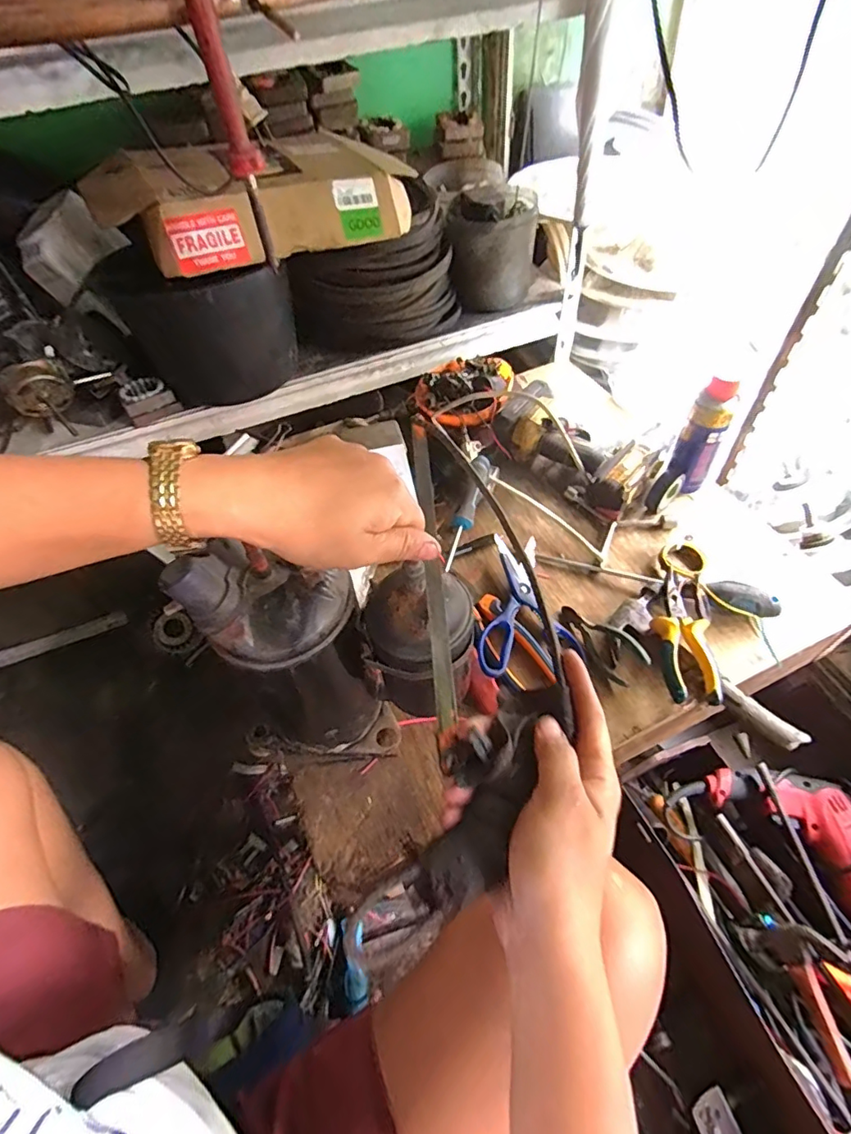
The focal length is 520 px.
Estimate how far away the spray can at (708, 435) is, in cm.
65.6
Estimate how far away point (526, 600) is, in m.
0.605
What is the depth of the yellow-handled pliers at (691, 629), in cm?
55.3
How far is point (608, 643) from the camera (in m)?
0.560
